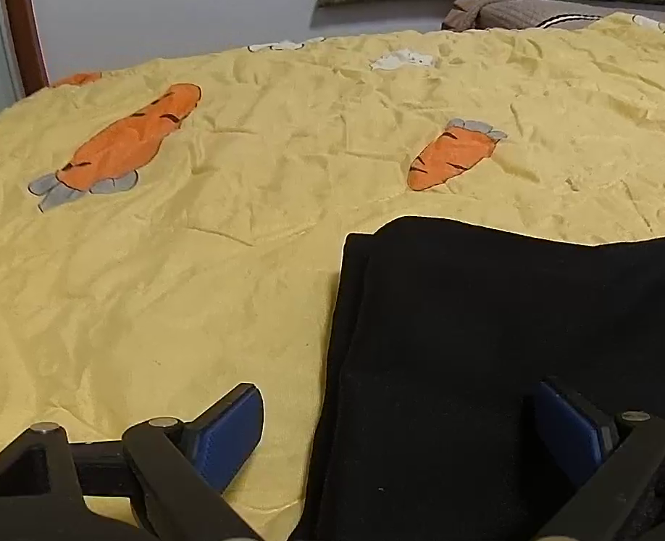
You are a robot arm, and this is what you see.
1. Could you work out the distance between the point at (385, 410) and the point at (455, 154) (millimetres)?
224
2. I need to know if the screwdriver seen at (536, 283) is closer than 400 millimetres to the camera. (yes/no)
no screwdriver in view
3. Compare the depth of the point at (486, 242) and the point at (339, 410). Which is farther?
point at (486, 242)
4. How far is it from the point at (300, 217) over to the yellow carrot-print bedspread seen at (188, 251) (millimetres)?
60
